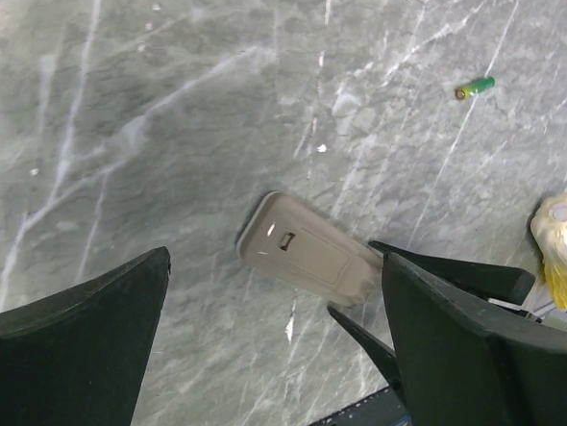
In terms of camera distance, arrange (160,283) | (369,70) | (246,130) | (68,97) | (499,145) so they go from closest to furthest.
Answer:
1. (160,283)
2. (68,97)
3. (246,130)
4. (369,70)
5. (499,145)

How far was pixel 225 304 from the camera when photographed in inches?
9.89

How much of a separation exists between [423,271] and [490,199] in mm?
338

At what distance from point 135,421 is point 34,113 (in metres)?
0.19

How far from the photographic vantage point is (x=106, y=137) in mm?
182

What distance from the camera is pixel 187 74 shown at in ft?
0.64

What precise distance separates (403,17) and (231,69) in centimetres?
13.8

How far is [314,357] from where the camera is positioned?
31.9cm

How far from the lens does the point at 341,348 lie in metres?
0.34

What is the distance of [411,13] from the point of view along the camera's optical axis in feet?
0.86

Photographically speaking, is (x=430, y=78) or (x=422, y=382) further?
(x=430, y=78)

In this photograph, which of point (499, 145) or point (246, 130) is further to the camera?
point (499, 145)

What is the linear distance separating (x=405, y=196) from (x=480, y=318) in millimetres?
248

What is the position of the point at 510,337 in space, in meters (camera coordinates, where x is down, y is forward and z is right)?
(0.023, 0.070, 0.043)

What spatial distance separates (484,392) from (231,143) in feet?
0.59

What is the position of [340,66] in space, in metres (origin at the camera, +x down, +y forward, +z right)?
(-0.095, 0.244, 0.037)

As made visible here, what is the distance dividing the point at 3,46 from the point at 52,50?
17mm

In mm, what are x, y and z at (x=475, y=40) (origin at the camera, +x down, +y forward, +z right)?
(-144, 310, 161)

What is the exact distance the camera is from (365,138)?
10.81 inches

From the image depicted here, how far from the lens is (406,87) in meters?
0.28

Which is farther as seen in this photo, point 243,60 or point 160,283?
point 243,60

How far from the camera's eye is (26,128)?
0.16 m

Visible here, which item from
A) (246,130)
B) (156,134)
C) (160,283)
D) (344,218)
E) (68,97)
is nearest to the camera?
(160,283)
